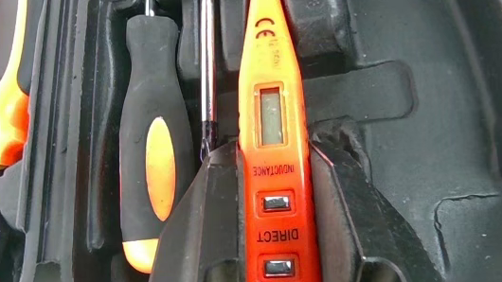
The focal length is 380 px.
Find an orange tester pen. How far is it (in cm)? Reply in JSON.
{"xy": [268, 134], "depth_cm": 9.2}
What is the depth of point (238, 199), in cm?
7.4
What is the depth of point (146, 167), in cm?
11.0
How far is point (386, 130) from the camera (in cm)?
11.2
